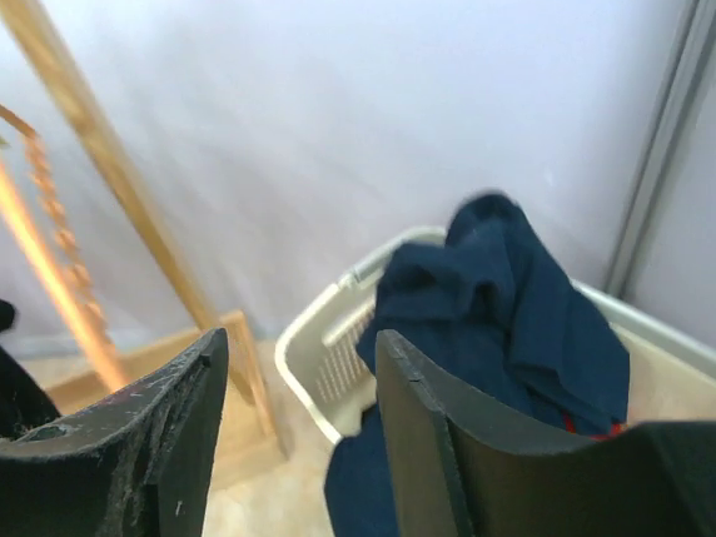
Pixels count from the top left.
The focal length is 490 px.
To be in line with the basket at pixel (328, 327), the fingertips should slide 20 mm right.
